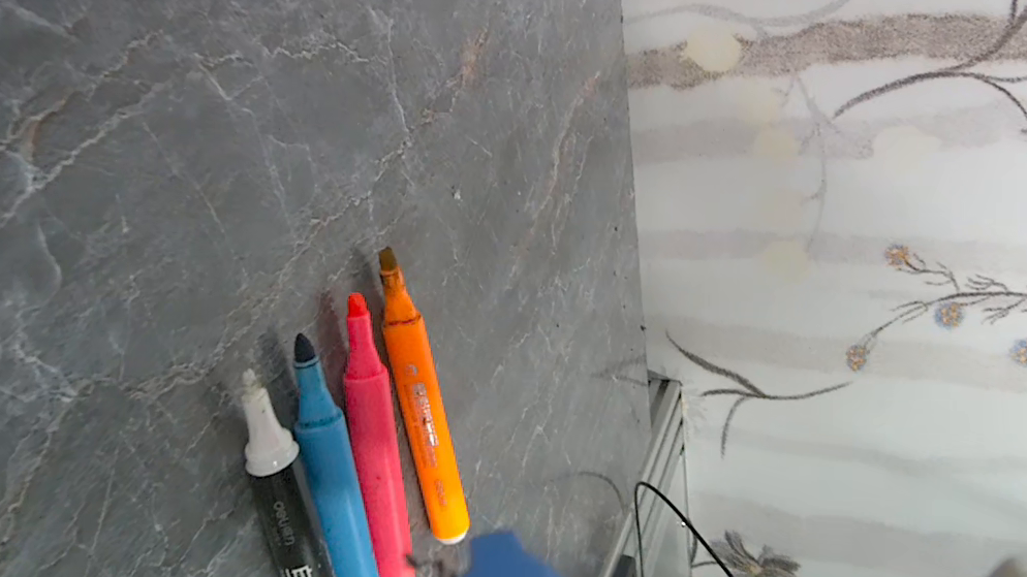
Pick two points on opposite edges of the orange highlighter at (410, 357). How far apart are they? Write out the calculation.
True span ~ 11.8 cm
Edge pixels: (385, 250), (454, 543)
Apparent span = sqrt((454 - 385)**2 + (543 - 250)**2) = 301 px
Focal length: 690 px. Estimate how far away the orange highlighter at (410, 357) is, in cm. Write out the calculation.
Depth = focal length * true span / apparent span = 690 * 11.8 / 301 = 27.0 cm
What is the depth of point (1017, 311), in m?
0.57
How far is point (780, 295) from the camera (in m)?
0.64
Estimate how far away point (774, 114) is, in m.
0.59
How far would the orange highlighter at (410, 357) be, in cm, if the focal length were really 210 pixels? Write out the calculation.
Depth = focal length * true span / apparent span = 210 * 11.8 / 301 = 8.2 cm
